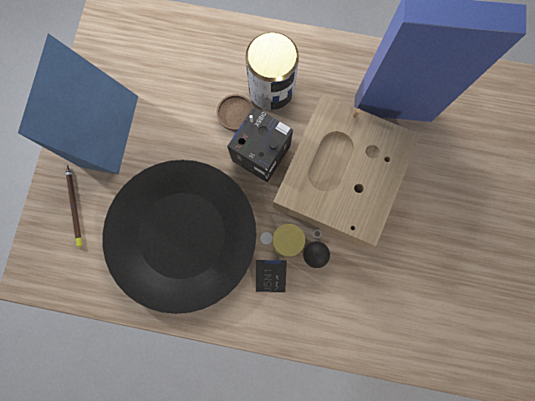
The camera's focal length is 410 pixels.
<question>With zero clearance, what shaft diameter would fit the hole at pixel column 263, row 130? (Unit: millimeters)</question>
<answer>14</answer>
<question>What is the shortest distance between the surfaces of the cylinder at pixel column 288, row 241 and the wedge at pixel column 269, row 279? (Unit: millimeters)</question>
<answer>5</answer>
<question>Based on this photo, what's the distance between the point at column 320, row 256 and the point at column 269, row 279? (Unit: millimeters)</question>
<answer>83</answer>
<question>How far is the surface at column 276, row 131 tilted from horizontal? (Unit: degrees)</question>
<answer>0</answer>
